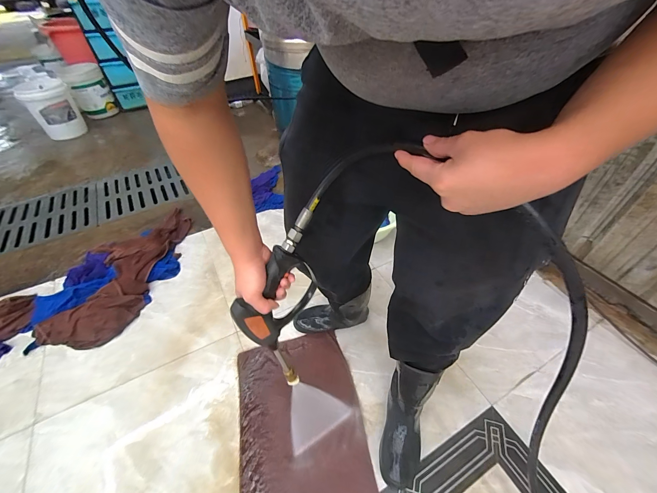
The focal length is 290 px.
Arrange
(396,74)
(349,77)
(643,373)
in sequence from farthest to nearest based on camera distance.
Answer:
(643,373) > (349,77) > (396,74)

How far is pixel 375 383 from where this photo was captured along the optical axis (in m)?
0.873

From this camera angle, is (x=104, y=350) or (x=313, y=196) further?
(x=104, y=350)

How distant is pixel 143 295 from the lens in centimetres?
107.5

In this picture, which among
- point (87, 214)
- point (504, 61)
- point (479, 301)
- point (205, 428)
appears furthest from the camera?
point (87, 214)

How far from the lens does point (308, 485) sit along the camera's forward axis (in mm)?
708

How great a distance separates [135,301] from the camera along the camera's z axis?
105.2 cm

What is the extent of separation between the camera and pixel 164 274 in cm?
115.3

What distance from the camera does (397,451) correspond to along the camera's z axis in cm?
71.4

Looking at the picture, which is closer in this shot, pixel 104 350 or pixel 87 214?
pixel 104 350

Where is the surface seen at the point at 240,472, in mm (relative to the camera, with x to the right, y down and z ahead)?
(-223, 575, 726)

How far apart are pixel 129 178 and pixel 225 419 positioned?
155.1 cm

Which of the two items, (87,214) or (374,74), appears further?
(87,214)

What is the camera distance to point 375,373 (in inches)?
35.13

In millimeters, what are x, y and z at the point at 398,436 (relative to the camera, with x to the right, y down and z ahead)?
(181, 488, 733)

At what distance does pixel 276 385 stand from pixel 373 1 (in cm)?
92.4

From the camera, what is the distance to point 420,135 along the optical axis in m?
0.354

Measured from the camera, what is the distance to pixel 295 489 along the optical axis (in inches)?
27.70

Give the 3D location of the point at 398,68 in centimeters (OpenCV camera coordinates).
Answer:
(7.0, -17.7, 28.4)

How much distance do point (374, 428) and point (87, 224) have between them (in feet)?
5.235

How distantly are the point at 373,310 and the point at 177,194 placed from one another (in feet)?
4.110

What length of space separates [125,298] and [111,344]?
0.538 ft

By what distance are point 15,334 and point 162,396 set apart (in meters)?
0.609
